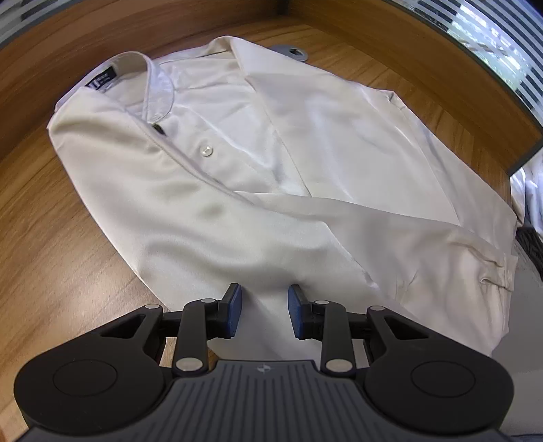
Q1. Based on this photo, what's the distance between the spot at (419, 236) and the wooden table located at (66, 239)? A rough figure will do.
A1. 12 inches

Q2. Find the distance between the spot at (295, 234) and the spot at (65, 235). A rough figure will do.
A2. 7 inches

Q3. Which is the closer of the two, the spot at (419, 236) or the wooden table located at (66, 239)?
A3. The wooden table located at (66, 239)

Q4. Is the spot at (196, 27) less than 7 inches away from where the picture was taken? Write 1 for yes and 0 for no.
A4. 0

